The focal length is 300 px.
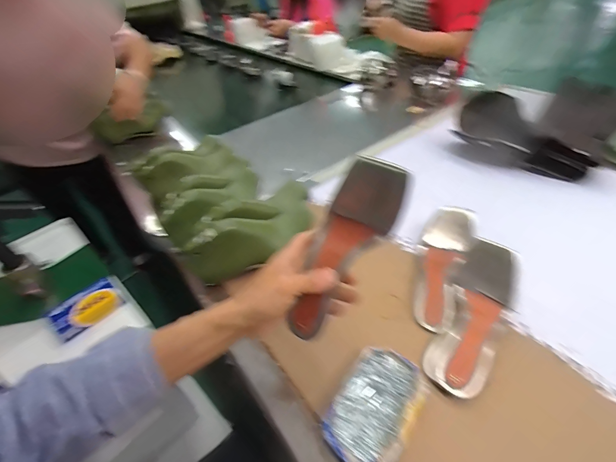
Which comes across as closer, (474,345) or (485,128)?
(474,345)

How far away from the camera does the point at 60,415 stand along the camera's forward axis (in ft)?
0.86

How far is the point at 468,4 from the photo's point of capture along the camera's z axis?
3.925ft

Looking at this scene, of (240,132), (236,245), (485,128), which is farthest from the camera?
(240,132)

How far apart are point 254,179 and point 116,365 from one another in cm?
41.7

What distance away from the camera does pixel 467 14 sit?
3.993 ft

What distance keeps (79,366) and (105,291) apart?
34.9 centimetres

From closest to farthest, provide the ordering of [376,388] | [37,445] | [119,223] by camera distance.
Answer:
[37,445], [376,388], [119,223]

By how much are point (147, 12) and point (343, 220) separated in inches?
88.40

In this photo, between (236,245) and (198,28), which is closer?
(236,245)

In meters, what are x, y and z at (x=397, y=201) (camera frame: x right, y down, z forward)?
(0.089, -0.029, 0.301)

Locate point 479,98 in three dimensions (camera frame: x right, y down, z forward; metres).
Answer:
(0.379, -0.293, 0.670)

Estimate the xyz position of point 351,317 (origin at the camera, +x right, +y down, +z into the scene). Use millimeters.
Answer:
(62, 125, 436)

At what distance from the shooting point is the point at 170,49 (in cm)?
168.0

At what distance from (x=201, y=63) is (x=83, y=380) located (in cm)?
196.1

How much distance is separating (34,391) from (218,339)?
6.11 inches

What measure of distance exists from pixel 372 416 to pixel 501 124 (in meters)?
0.65

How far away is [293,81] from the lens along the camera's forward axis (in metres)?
1.48

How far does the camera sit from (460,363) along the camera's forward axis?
1.189ft

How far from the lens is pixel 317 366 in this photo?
39.0 cm

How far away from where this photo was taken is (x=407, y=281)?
48.2 centimetres

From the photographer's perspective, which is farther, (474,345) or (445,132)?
(445,132)

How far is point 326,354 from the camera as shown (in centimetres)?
39.9
